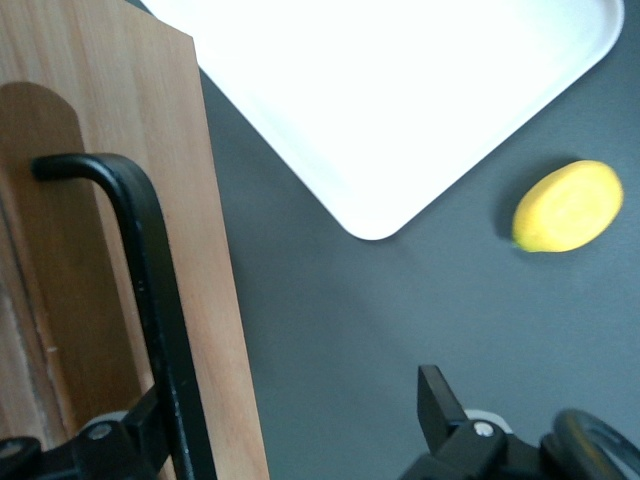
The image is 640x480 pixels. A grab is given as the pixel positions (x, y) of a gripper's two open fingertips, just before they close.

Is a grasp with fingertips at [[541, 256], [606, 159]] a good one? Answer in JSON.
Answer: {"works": true}

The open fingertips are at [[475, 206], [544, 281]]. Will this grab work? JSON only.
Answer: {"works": false, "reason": "slips"}

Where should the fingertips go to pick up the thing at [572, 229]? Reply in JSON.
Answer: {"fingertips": [[519, 170], [601, 240]]}

